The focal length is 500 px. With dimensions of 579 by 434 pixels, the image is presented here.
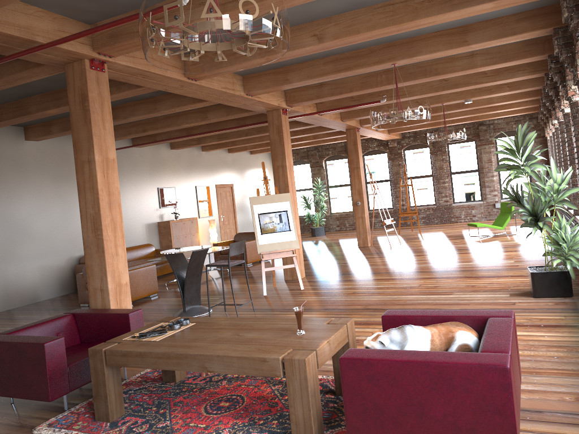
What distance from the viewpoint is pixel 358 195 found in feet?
42.6

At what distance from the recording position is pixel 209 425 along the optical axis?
3.38 meters

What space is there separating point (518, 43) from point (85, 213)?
629 centimetres

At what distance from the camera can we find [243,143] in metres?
14.4

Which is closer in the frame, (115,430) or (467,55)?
(115,430)

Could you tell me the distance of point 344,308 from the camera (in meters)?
6.44

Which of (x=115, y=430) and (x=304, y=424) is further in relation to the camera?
(x=115, y=430)

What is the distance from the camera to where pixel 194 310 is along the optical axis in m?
6.93

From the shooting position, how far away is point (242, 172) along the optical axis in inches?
670

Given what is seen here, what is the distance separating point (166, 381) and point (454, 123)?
12490 millimetres

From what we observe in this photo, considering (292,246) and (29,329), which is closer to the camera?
(29,329)

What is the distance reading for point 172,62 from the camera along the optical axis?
2.98 metres

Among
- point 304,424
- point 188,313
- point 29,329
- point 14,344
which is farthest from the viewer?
point 188,313

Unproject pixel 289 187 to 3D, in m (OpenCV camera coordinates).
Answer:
(-0.01, -0.12, 8.95)

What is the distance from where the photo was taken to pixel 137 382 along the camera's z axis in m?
4.40

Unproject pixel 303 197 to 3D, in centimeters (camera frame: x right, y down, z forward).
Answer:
(50, 13, 1795)

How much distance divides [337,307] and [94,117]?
147 inches

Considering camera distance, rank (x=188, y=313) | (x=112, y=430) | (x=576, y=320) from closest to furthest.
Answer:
1. (x=112, y=430)
2. (x=576, y=320)
3. (x=188, y=313)

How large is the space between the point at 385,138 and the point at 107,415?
14.0m

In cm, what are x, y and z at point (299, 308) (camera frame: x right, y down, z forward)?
(7, 80, 348)

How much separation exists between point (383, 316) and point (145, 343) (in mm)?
1721

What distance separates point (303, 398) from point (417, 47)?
495 centimetres

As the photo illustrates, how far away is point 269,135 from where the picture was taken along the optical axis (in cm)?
907
